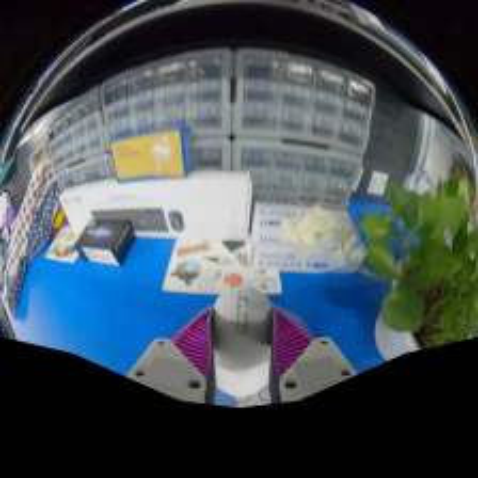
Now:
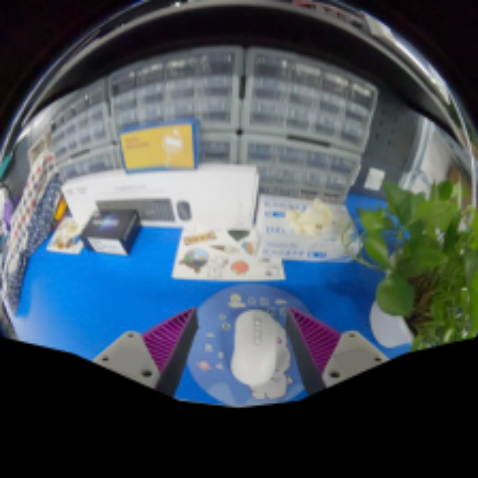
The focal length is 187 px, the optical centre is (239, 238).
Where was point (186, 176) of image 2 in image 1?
[177, 184]
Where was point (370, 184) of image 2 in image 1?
[373, 188]
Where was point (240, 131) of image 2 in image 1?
[232, 136]
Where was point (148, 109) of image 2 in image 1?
[139, 117]
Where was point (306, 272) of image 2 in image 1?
[305, 284]
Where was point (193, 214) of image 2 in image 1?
[186, 224]
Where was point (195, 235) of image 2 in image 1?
[188, 246]
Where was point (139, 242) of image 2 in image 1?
[133, 252]
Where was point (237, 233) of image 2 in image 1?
[232, 244]
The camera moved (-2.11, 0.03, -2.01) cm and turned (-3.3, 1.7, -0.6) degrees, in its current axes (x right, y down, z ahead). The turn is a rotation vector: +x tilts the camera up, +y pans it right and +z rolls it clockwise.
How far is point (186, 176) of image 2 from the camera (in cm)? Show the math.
In image 1: (177, 184)
Lens distortion: too large to triangulate
Depth by eye ≈ 31.7 cm
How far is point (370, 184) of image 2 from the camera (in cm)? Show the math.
In image 1: (373, 188)
Lens distortion: too large to triangulate
Depth by eye ≈ 53.8 cm
